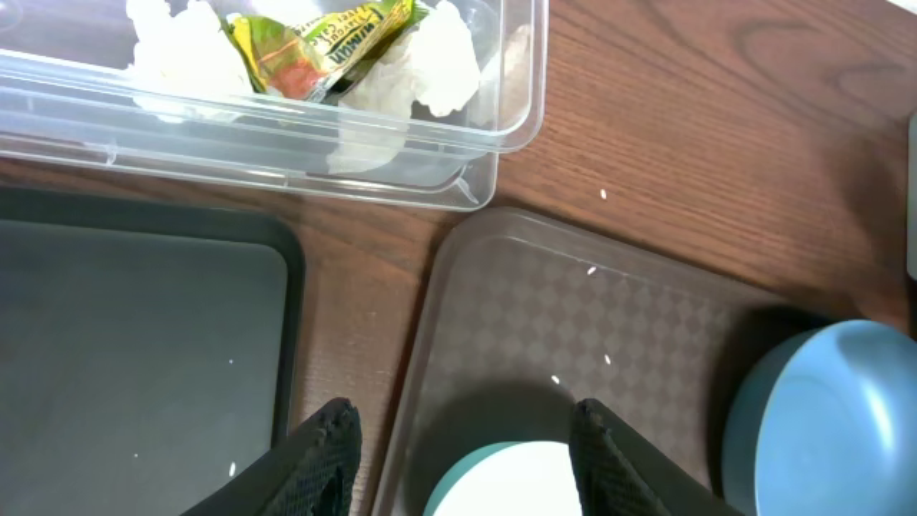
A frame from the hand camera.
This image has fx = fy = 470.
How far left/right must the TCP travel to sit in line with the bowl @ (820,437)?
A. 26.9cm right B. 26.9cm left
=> A.
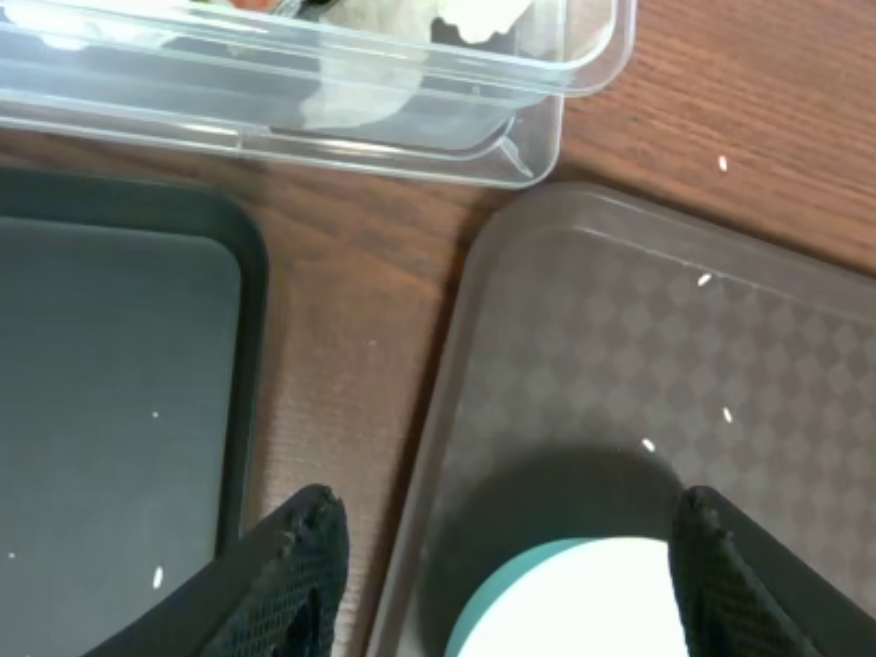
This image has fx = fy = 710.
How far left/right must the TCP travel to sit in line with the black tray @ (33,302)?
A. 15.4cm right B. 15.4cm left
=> B.
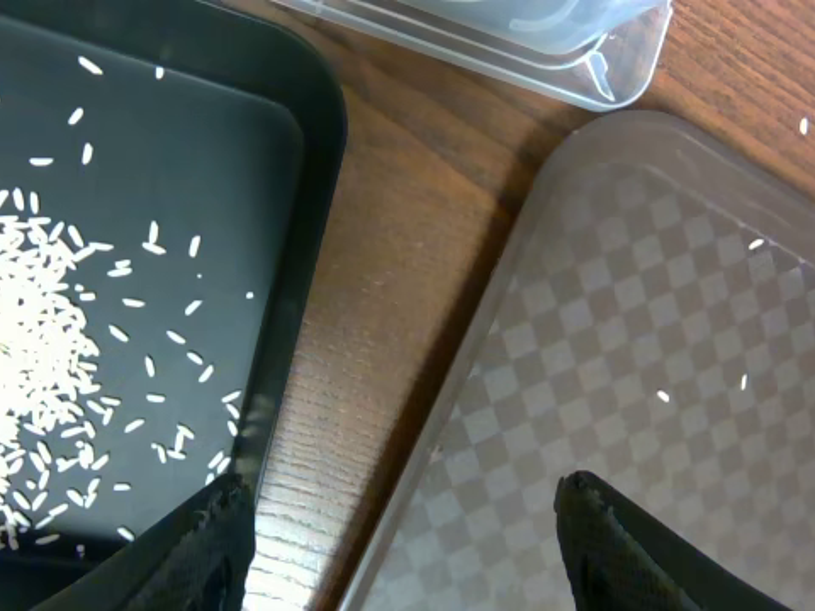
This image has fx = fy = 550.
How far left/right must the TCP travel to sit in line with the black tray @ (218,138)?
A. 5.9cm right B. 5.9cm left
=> B.
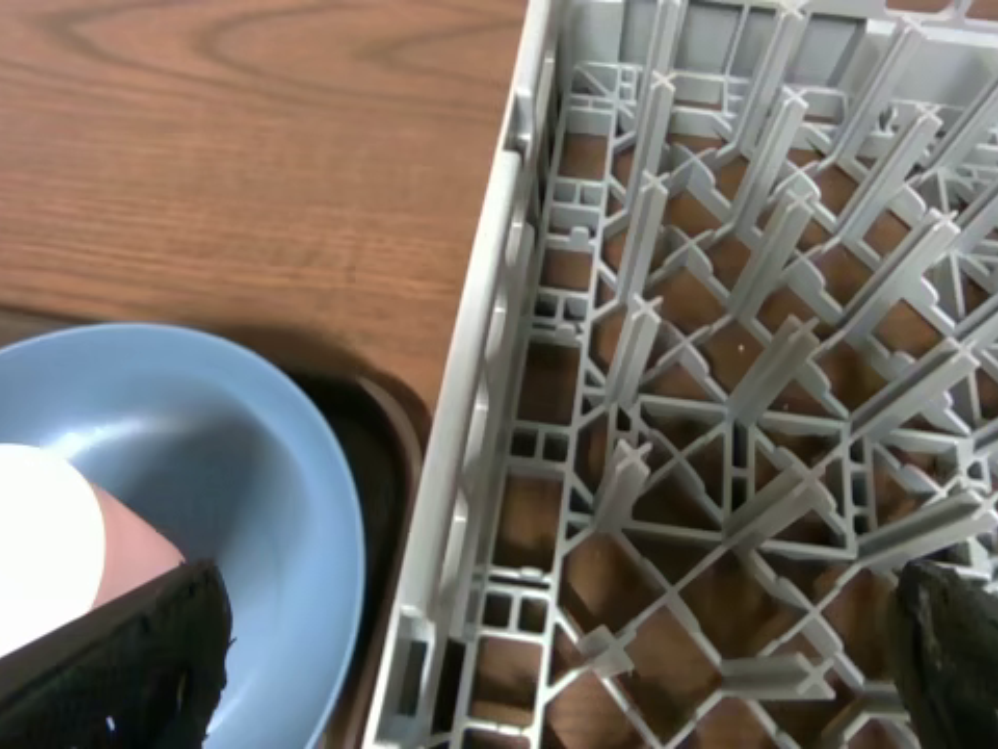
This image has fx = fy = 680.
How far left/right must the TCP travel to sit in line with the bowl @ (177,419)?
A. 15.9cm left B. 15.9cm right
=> A.
